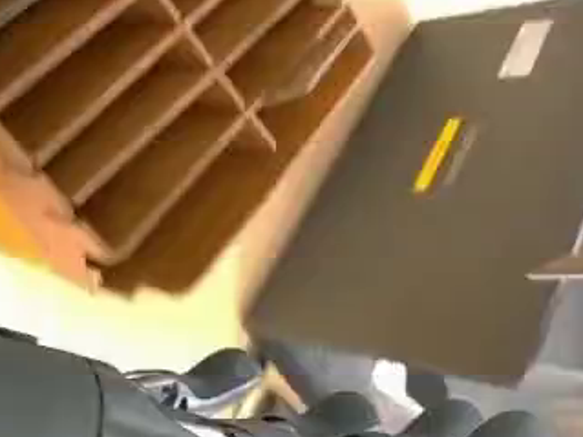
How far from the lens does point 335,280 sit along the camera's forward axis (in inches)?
23.69

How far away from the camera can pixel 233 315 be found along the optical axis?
0.63 m

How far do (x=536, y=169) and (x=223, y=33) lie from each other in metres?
0.27

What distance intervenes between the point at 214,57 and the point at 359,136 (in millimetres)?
329

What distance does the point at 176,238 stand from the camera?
1.260ft

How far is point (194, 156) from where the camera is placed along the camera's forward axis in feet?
1.24

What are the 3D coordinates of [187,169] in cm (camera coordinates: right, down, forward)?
(-4.7, -2.3, 37.1)

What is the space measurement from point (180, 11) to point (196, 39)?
0.01 metres

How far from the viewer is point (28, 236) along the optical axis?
0.38 metres

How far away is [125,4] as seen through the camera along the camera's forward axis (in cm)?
35.5

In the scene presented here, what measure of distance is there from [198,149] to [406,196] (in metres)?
0.27

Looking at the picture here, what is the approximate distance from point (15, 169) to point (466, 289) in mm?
307

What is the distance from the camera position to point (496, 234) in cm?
53.8

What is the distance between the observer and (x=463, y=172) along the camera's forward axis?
59.4 centimetres

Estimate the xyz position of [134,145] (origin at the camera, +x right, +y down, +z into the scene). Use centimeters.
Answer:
(-6.8, -3.2, 35.1)

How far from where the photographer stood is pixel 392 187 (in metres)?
0.63

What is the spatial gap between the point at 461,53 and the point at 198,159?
0.39 meters

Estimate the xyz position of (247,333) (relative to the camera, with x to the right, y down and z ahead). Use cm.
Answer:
(-3.3, 9.1, 63.2)
